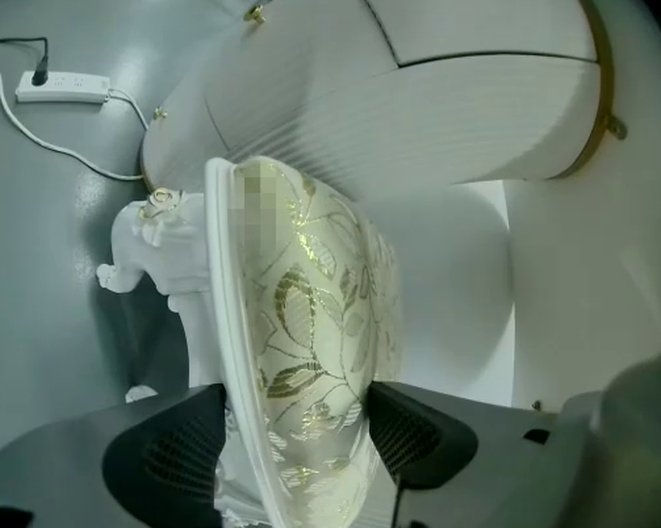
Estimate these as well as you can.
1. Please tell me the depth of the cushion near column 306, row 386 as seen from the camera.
6.7 centimetres
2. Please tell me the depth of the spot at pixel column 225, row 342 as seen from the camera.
5.7 centimetres
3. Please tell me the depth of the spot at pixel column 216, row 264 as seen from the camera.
6.1 centimetres
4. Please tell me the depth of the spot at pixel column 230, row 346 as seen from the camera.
5.8 centimetres
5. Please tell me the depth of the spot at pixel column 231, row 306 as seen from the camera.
6.0 centimetres
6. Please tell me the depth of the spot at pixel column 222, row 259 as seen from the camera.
6.2 centimetres
